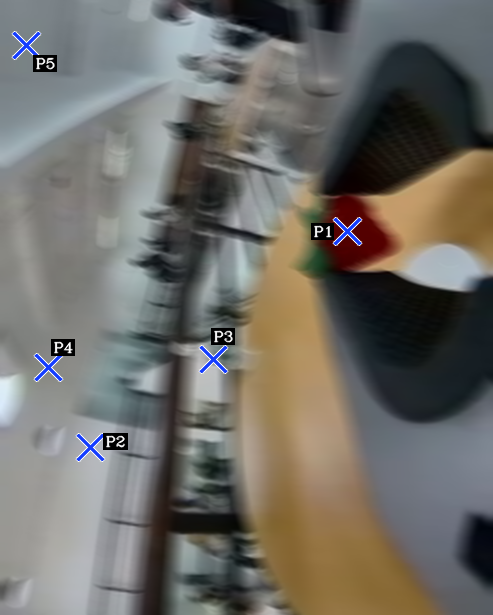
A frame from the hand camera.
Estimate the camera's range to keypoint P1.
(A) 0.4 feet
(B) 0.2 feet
A
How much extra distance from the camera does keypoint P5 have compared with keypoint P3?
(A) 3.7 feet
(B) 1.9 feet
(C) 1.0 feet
B
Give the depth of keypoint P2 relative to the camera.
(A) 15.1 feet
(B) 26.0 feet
A
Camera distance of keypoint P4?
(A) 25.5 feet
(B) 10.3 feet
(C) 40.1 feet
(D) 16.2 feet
D
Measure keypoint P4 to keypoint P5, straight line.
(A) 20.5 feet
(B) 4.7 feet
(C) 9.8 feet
A
